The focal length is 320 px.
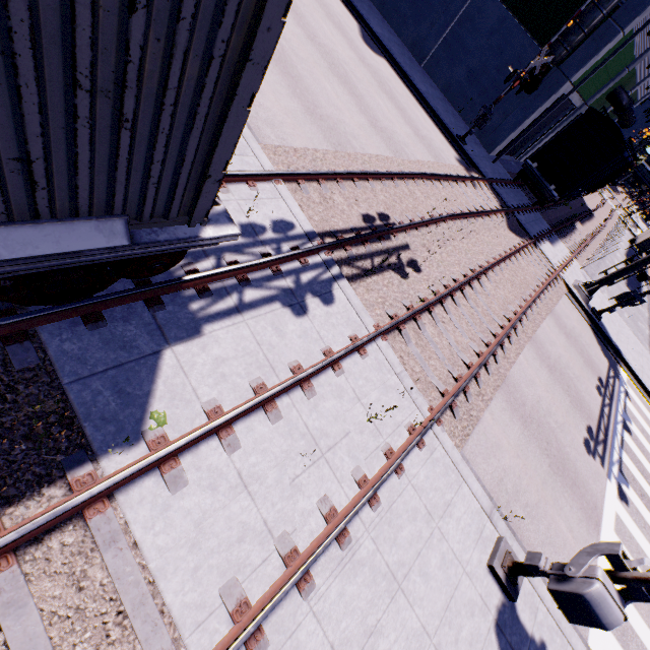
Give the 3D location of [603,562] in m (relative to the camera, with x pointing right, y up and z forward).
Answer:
(7.01, -5.96, 8.17)

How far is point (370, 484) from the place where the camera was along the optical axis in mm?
5207

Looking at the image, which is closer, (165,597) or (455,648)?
(165,597)

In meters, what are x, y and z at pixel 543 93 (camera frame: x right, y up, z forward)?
(12.64, 13.34, 18.77)

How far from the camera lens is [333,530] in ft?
14.5

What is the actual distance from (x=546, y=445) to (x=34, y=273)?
1169 centimetres

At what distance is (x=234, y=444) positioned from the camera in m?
4.42

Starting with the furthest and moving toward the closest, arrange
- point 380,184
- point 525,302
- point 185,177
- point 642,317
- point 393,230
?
point 642,317, point 525,302, point 380,184, point 393,230, point 185,177

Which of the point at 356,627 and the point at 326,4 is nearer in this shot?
the point at 356,627

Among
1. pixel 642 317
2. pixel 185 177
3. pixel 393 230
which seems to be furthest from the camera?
pixel 642 317

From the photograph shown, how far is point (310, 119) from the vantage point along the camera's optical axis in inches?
418

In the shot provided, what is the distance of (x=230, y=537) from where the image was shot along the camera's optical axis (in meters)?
3.92

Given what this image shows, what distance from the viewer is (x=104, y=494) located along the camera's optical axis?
3.44 meters

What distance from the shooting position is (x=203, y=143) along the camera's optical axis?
3025mm

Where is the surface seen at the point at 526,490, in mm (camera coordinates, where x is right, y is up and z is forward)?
(4858, -3977, 7832)

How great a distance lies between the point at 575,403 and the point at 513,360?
139 inches

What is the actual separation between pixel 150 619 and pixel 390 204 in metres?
10.8

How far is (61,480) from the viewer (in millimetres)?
3389

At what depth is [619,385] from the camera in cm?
1504

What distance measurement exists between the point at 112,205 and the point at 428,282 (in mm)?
8135

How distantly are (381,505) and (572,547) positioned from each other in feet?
20.0

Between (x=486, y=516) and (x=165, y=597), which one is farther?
(x=486, y=516)

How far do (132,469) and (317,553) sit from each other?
8.17 feet
